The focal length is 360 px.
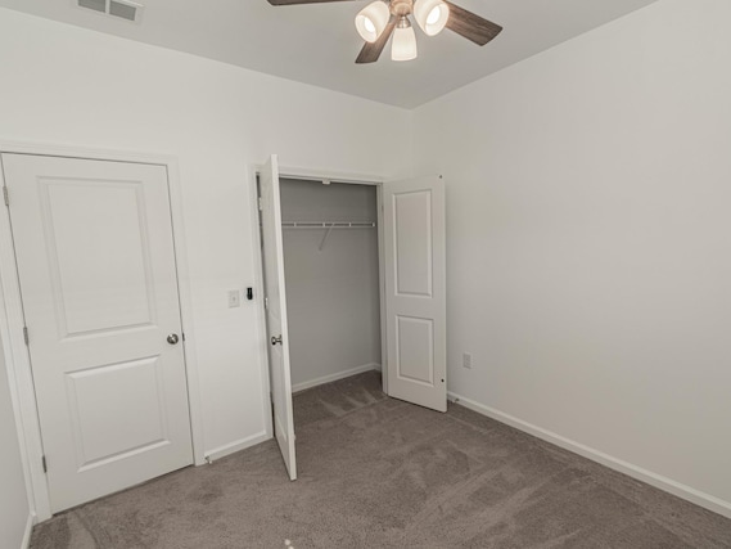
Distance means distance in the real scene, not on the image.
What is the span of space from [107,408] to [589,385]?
3043mm

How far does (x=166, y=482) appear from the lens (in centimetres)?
227

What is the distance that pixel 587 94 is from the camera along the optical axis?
2.22 meters

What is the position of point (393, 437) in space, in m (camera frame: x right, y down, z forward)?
(0.21, 1.24, 2.72)

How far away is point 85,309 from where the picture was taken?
80.5 inches

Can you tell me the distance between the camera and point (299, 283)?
3674 millimetres

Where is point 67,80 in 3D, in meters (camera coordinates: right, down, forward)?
(-1.62, -1.05, 1.93)

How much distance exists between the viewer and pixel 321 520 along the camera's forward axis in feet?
6.33

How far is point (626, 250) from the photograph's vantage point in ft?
7.01

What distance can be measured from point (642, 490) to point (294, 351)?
2868 millimetres

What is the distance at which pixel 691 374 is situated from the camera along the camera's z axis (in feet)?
6.40

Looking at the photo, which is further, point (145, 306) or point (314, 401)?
point (314, 401)

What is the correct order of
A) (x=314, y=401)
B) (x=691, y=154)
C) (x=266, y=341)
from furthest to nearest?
(x=314, y=401) → (x=266, y=341) → (x=691, y=154)

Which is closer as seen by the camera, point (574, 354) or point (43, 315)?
point (43, 315)

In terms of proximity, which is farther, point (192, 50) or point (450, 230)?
point (450, 230)

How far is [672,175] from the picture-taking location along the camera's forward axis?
1.94m

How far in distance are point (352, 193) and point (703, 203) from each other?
2823 millimetres

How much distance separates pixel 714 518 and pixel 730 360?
2.74 feet

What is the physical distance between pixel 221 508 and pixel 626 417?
97.7 inches

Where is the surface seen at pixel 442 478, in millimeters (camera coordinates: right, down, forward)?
(480, 1275, 2229)

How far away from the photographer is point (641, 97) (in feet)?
6.60

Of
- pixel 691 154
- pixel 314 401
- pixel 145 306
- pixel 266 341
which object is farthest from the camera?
pixel 314 401

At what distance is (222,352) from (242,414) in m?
0.50
